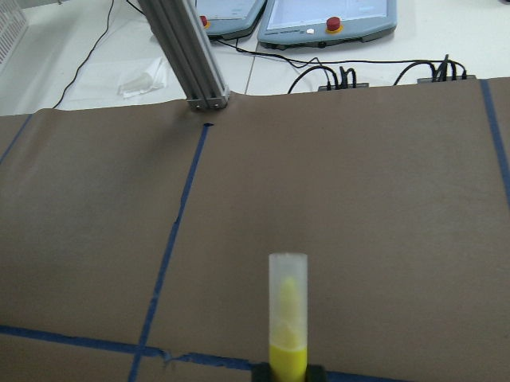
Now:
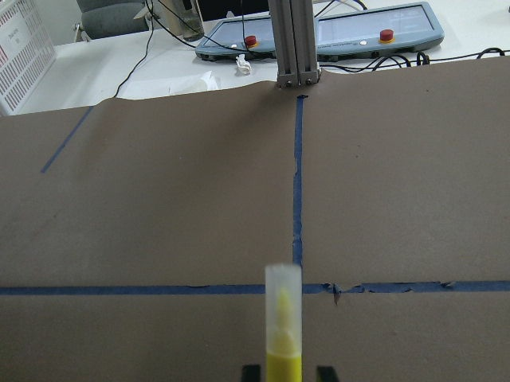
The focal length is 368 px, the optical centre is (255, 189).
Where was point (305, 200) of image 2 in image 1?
[173, 256]
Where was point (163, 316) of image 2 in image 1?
[39, 361]
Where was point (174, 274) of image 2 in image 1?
[55, 322]
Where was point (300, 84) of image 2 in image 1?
[209, 109]
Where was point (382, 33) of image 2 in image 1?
[328, 21]
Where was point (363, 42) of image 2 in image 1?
[311, 30]
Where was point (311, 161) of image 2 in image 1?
[192, 208]
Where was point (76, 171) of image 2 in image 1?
[5, 196]
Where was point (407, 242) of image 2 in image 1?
[237, 314]
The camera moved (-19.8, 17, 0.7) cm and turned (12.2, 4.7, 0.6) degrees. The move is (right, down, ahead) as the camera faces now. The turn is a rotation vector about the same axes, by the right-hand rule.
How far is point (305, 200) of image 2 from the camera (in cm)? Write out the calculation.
Match in image 1: (173, 256)
Lens distortion: small
Corrected for the turn = (173, 256) rotated by (-12.2, -4.7, -0.6) degrees = (135, 345)
Parallax in x = 135 - 305 = -170 px
Pixels from centre = 135 - 255 = -120 px
Depth = (focal length × move right - pixels from centre × move ahead) / parallax = (368 × (-19.8) - (-120) × 0.7) / (-170) = (-7286.4 - (-84)) / (-170) = -7202.4 / (-170) = 42.4 cm
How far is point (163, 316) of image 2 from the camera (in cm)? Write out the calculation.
Match in image 1: (39, 361)
Lens distortion: small
Corrected for the turn = (39, 361) rotated by (-12.2, -4.7, -0.6) degrees = (-37, 487)
Parallax in x = -37 - 163 = -200 px
Pixels from centre = -37 - 255 = -292 px
Depth = (focal length × move right - pixels from centre × move ahead) / parallax = (368 × (-19.8) - (-292) × 0.7) / (-200) = (-7286.4 - (-204.4)) / (-200) = -7082 / (-200) = 35.4 cm
